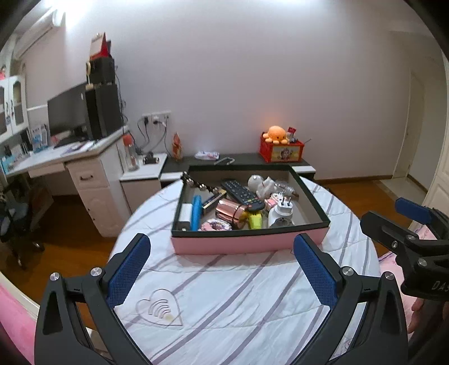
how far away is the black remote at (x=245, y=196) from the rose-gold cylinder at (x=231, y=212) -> Just about 7.6 cm.
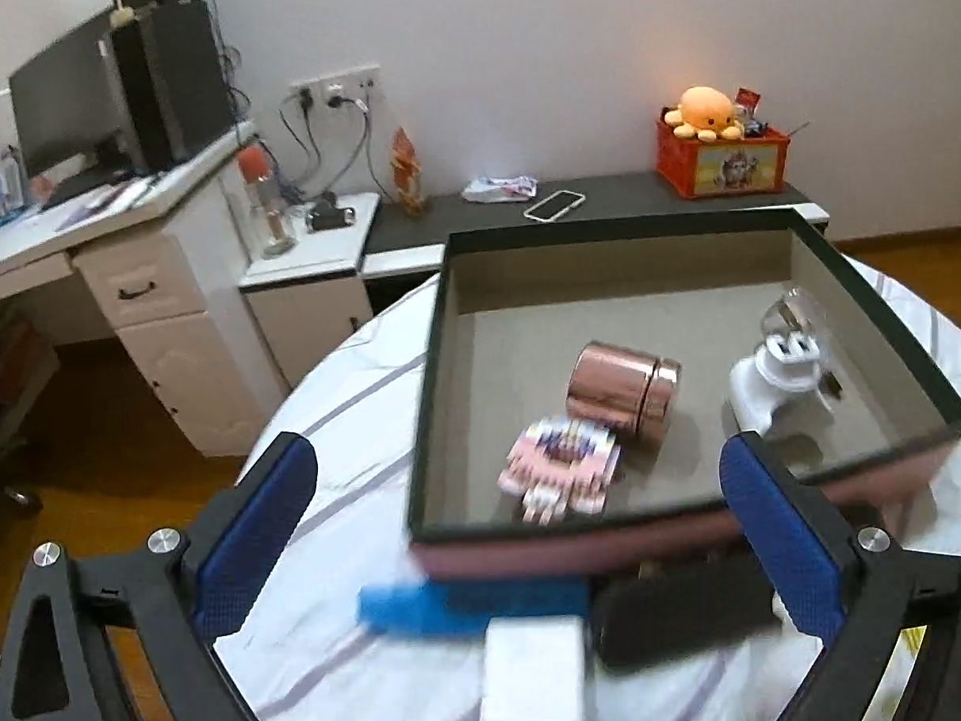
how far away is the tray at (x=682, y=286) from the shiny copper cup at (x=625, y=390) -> Just about 15.8 cm.
